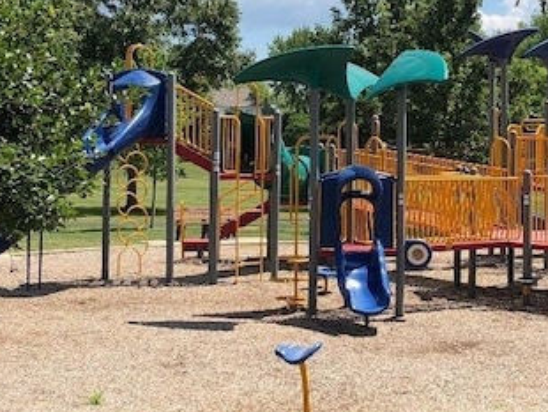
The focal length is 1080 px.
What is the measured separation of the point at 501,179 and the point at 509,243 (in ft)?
3.72

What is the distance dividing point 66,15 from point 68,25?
0.09 meters

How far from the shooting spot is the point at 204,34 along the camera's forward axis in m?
39.0

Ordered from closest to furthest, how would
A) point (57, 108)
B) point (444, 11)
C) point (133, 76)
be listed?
point (57, 108)
point (133, 76)
point (444, 11)

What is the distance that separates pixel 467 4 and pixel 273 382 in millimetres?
24952

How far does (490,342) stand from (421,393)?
114 inches

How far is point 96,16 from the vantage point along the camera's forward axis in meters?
38.0

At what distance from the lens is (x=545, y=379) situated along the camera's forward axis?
1071 centimetres

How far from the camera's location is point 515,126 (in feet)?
63.6

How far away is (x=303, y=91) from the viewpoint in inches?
1943

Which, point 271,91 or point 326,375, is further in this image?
point 271,91

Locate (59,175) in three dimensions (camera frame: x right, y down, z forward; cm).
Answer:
(-154, -22, 799)

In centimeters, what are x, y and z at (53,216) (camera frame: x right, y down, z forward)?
(-158, 7, 797)

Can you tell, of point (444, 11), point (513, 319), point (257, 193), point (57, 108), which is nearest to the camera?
point (57, 108)

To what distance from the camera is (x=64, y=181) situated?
8.06m

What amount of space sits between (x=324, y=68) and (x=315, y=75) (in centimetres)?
21

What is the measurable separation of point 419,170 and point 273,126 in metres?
4.40

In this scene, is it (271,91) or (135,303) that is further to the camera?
(271,91)

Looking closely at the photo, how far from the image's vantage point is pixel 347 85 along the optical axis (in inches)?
608

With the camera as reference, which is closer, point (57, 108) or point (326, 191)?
point (57, 108)

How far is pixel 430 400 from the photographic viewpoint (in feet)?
32.2

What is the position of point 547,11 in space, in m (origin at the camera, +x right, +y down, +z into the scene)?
(0.59, -0.42, 2.28)

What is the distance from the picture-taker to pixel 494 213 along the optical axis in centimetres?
1712
